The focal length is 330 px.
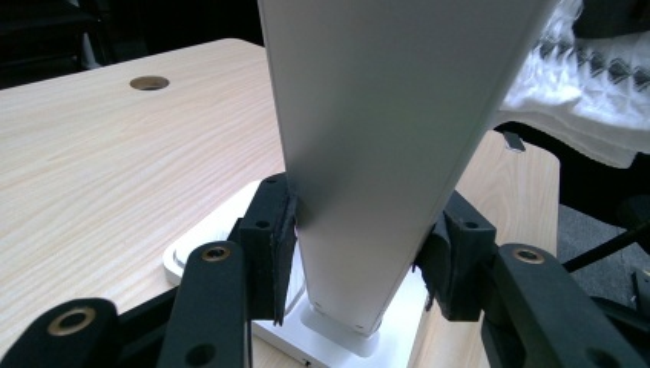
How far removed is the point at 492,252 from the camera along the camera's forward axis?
0.248 ft

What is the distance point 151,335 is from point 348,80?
0.199ft

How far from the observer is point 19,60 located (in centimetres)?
145.5

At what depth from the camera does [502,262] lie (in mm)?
67

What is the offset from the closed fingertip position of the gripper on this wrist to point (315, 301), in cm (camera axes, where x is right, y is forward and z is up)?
(-1.5, 5.9, -5.5)

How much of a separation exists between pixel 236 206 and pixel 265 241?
0.198 meters

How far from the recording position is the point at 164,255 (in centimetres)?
23.0

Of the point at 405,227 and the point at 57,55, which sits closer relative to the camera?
the point at 405,227

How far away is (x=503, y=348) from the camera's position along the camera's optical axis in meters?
0.067

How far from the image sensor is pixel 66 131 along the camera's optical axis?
0.341 m

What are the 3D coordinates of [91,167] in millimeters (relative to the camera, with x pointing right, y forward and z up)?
(-214, 304, 14)

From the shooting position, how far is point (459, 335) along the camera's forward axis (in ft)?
0.735

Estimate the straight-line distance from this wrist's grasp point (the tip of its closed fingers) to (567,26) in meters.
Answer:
0.137

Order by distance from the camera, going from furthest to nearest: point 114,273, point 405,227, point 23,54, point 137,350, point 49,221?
point 23,54
point 49,221
point 114,273
point 405,227
point 137,350

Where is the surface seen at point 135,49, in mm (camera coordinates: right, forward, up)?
(-1132, 1988, 805)

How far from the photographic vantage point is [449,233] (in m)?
0.080

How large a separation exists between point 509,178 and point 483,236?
0.368m

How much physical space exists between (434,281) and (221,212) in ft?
0.666

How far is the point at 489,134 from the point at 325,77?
495 millimetres

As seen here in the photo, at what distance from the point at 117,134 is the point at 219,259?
0.352m

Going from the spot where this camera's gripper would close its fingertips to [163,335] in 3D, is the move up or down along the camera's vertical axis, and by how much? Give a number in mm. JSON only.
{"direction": "down", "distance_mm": 23}

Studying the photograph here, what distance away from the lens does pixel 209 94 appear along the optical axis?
1.491ft

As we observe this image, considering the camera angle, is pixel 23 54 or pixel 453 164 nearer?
pixel 453 164

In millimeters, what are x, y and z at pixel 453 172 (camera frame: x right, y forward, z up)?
(24, 62, 2)

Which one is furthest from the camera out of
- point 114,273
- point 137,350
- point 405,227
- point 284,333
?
point 114,273

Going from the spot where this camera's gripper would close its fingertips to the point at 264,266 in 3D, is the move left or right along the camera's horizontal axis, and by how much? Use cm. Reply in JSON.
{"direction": "left", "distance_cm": 2.4}

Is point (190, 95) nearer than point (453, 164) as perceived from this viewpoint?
No
